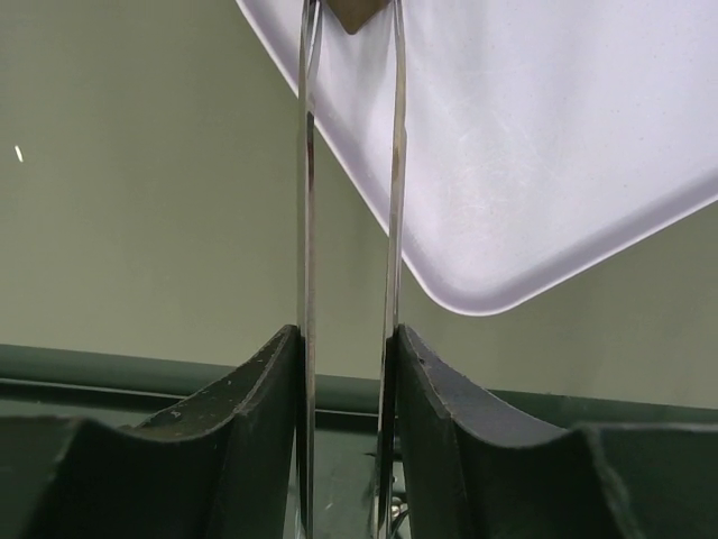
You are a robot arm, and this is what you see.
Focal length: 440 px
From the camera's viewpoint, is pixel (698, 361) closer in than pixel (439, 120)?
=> no
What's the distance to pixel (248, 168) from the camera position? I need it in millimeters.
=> 225 millimetres
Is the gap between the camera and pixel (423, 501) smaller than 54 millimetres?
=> no
